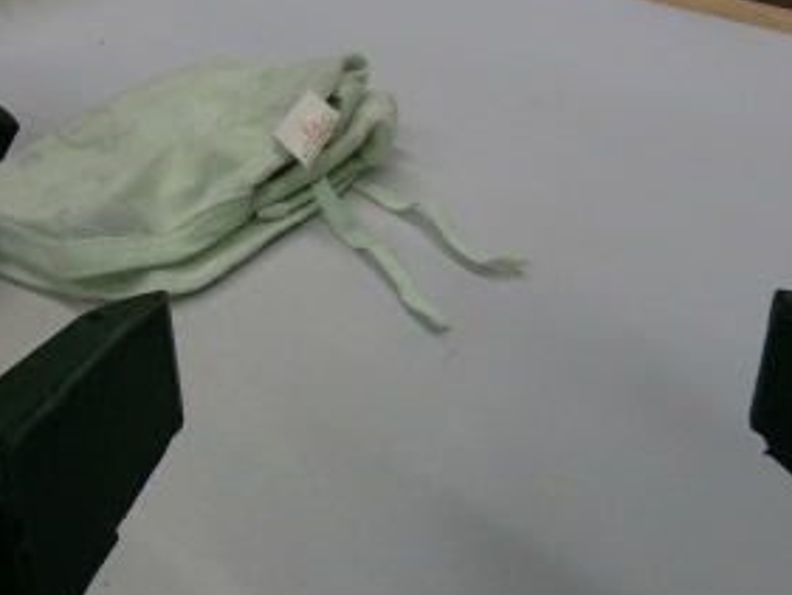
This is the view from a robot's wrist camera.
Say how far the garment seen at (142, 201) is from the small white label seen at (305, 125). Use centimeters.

6.2 centimeters

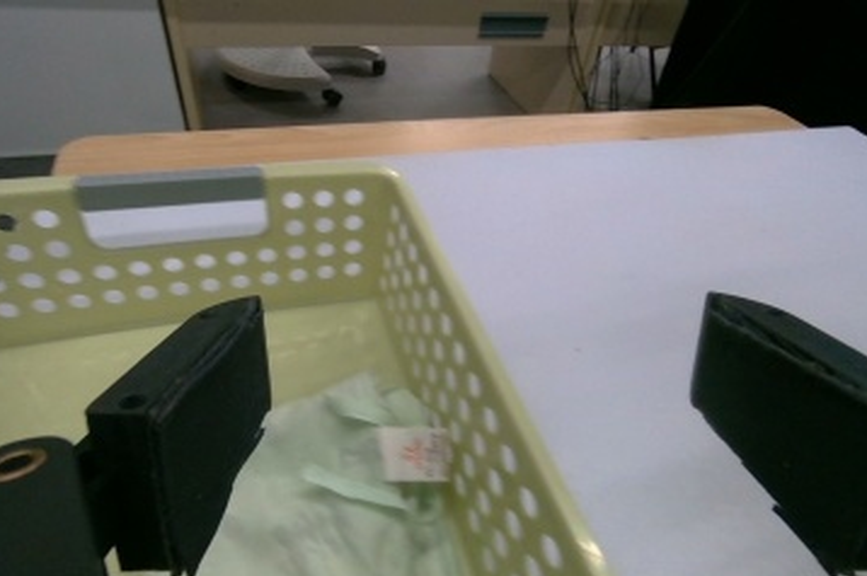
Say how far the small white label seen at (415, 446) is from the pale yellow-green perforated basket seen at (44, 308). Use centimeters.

19.0 centimeters

